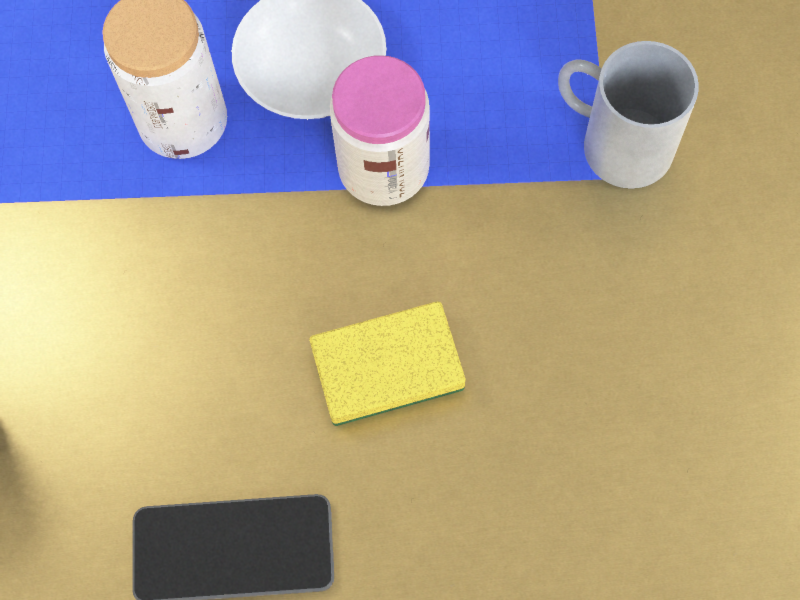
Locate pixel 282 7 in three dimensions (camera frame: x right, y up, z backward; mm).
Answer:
(-107, 266, -1194)

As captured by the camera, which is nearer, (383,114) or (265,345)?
(383,114)

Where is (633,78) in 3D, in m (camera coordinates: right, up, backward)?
(0.199, 0.189, -1.118)

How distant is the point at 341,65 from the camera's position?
1.19 metres

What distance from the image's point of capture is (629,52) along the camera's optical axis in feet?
3.53

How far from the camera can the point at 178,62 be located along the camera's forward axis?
1027 millimetres

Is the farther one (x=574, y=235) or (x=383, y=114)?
(x=574, y=235)

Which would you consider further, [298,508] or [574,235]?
[574,235]

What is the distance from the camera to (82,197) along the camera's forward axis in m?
1.15

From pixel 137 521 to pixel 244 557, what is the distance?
0.09m

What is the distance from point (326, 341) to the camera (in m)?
1.08

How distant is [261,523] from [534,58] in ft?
1.59

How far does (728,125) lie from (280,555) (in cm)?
54.2

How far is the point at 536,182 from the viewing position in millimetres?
1151

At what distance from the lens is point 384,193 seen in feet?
3.66

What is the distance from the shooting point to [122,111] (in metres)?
1.18

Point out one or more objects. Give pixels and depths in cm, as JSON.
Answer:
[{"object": "jar", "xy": [165, 75], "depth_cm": 103.6}, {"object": "bowl", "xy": [302, 51], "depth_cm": 119.5}]

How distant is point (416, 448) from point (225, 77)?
1.268 ft
